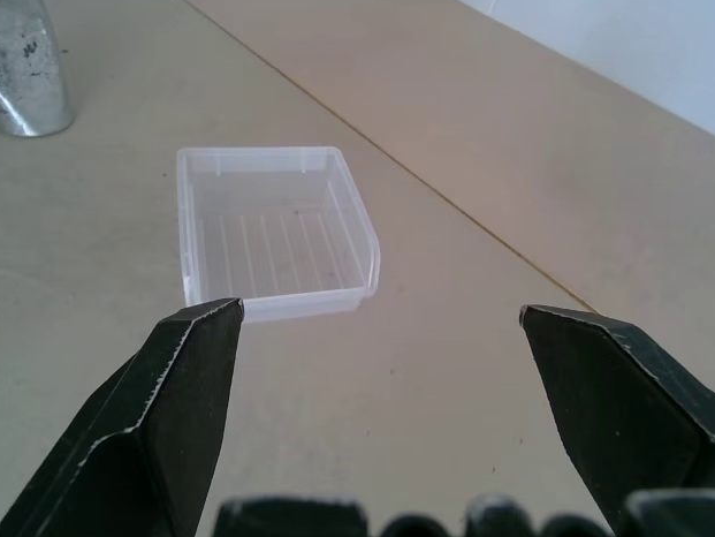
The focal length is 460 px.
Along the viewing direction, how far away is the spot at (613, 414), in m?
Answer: 0.073 m
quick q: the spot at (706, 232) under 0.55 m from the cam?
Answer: yes
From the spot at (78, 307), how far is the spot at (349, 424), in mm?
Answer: 164 mm
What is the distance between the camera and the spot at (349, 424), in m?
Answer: 0.235 m
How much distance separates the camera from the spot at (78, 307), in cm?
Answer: 25.0 cm
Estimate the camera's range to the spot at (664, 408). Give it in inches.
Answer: 2.5 in
